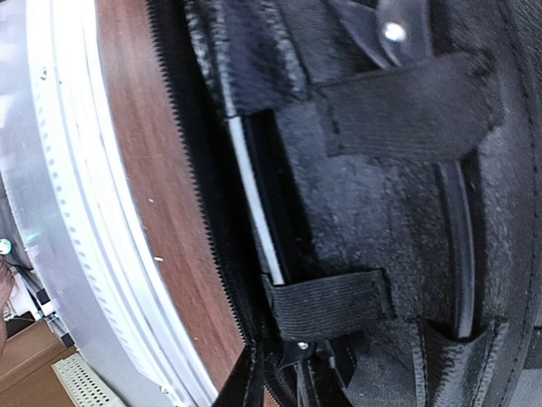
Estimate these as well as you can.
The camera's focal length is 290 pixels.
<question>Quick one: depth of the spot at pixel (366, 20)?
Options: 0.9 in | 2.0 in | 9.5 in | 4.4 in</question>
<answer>2.0 in</answer>
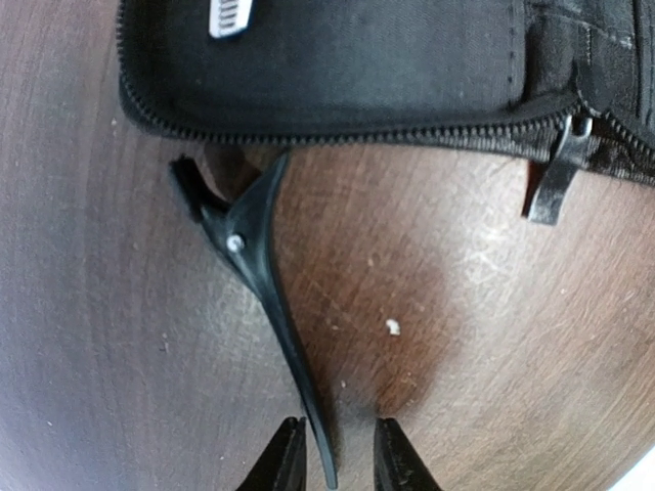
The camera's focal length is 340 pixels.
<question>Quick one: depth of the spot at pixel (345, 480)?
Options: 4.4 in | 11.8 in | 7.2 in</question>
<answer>4.4 in</answer>
